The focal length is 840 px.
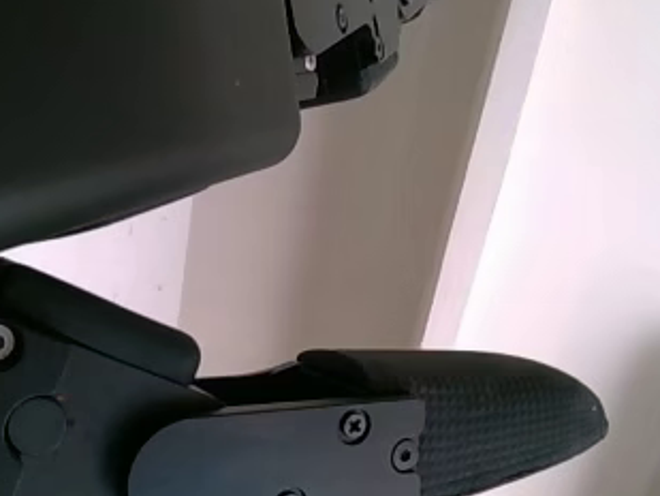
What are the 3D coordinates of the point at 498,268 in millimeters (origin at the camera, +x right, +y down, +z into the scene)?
(115, 15, 602)

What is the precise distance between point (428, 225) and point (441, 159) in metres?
0.047

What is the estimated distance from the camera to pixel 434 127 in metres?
0.584

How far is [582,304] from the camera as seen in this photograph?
0.609 meters

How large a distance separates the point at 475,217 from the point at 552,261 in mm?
86

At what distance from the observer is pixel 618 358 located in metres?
0.619

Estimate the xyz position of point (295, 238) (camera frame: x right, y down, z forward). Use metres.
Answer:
(-0.027, -0.006, 0.630)

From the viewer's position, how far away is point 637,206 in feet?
1.928

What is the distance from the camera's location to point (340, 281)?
63.1 cm

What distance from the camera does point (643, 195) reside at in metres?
0.585

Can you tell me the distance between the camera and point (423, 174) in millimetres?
594

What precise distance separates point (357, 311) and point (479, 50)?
7.85 inches

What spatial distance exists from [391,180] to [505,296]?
114mm

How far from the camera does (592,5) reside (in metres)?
0.552

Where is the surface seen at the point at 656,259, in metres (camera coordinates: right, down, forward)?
(0.218, 0.010, 0.597)

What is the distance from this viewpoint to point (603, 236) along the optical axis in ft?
1.949
